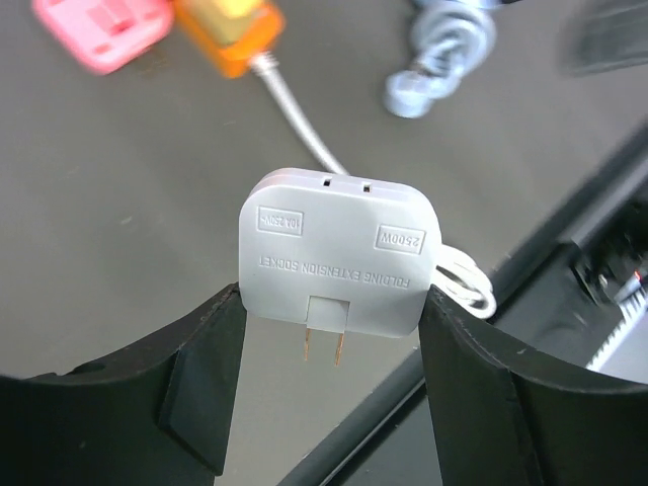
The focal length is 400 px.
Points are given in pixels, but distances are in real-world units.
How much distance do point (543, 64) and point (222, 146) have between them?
0.33 meters

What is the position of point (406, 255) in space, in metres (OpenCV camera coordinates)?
(0.024, 0.004, 0.123)

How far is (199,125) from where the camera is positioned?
0.930ft

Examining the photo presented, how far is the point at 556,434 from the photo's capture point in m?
0.06

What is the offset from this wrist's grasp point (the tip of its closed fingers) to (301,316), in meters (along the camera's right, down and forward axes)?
(-0.011, 0.006, -0.013)

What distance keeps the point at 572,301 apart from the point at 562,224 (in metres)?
0.08

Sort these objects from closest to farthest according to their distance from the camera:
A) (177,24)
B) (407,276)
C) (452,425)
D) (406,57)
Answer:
(452,425), (407,276), (177,24), (406,57)

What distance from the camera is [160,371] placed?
7.4 cm

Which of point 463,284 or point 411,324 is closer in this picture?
point 411,324

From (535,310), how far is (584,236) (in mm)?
101

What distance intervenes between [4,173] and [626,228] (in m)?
0.55

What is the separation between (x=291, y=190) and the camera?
0.12 meters

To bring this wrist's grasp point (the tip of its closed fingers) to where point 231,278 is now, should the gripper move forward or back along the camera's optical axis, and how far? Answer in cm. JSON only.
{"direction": "forward", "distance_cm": 14.3}

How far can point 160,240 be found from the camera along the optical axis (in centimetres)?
27.5

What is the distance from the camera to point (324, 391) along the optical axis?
0.32 meters

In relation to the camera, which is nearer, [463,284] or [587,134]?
[463,284]

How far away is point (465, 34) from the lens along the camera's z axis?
1.023 ft

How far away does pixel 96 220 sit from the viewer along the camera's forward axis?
26.1 centimetres

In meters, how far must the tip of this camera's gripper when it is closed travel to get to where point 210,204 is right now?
0.17

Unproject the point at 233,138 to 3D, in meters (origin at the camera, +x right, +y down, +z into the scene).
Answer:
(-0.071, -0.078, 0.292)

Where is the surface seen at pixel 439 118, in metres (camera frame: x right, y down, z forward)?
(0.099, -0.112, 0.354)

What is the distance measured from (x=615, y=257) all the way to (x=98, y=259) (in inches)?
18.99

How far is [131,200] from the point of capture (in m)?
0.27

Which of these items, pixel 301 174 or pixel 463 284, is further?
pixel 463 284

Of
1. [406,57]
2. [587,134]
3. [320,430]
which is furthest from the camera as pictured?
[587,134]

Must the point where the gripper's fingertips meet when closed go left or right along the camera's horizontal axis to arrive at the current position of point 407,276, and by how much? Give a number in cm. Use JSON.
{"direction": "right", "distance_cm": 2.4}

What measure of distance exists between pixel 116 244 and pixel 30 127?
89mm
